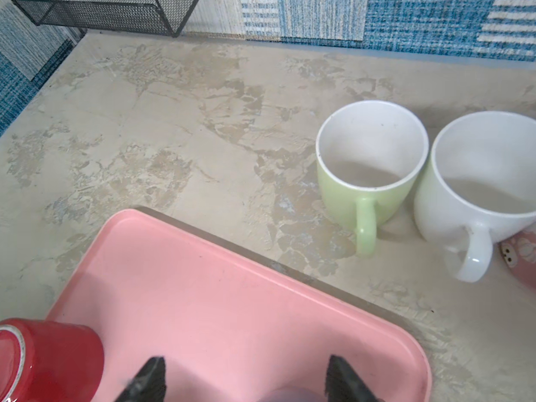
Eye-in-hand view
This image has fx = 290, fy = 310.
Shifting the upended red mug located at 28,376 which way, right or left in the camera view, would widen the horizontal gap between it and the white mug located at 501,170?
Left.
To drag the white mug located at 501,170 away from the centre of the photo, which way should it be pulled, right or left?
Right.
